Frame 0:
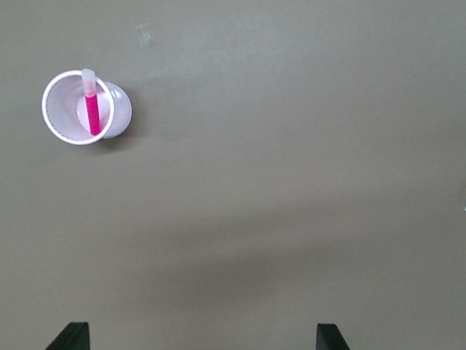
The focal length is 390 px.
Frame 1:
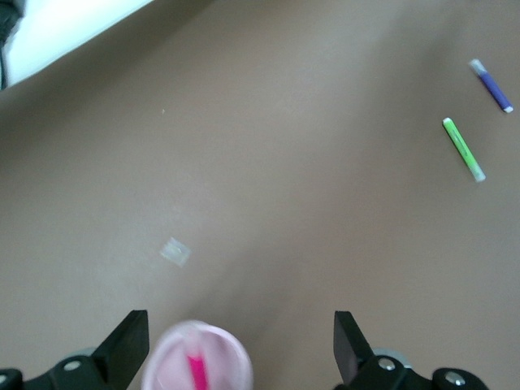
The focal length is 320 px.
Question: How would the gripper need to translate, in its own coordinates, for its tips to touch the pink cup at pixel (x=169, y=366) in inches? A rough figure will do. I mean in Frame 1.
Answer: Left by 3 inches / down by 5 inches / forward by 5 inches

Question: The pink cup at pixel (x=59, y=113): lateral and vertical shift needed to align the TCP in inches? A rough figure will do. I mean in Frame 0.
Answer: Left by 9 inches / up by 5 inches

